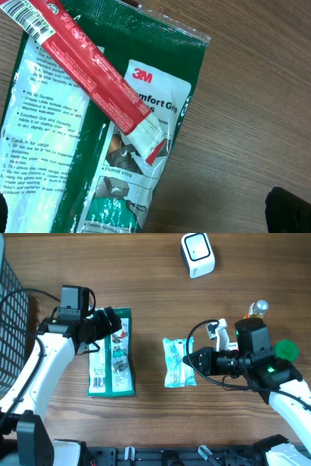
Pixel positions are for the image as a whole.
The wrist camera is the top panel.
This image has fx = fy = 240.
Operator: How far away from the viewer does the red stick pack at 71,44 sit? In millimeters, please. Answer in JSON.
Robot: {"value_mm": 153}
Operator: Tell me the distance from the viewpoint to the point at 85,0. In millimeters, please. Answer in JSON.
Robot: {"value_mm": 166}
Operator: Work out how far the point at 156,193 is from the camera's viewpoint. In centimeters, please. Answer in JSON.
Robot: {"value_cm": 21.9}
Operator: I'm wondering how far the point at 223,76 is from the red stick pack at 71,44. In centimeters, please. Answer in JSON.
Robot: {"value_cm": 14.5}
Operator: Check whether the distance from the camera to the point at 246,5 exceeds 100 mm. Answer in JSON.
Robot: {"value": true}
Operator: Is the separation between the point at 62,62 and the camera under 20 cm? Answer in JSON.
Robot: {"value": true}
